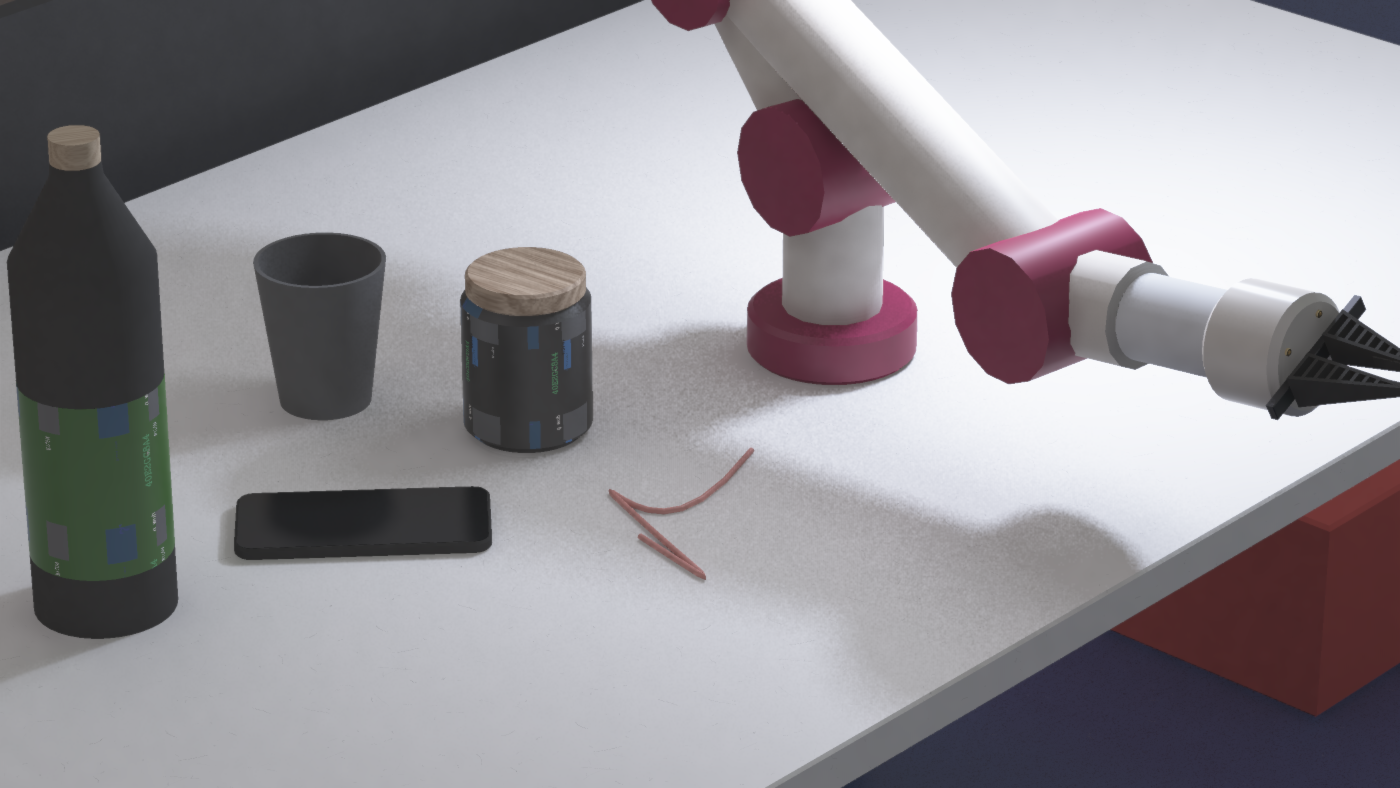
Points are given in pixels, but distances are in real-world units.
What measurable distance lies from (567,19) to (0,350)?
0.755m

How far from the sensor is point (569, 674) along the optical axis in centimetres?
259.0

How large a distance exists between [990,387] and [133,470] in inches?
25.08

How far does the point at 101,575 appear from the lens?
261.0cm

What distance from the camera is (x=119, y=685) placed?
8.461 feet

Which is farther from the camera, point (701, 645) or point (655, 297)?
point (655, 297)

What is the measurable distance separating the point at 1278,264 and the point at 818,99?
44.1cm

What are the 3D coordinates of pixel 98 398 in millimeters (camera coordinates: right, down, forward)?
(-353, 3, 2558)

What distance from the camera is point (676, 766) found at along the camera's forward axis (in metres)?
2.496

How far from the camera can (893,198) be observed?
2818 millimetres

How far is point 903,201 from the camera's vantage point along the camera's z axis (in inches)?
110.17

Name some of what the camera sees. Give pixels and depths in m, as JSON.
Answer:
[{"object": "bottle", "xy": [92, 403], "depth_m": 2.559}]

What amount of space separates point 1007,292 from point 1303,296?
7.90 inches

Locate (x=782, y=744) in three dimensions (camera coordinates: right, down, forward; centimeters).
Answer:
(4.8, 20.3, 251.8)

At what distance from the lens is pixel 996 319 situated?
8.926 ft

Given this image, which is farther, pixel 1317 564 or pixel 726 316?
pixel 1317 564

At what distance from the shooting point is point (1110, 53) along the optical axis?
3.472 m
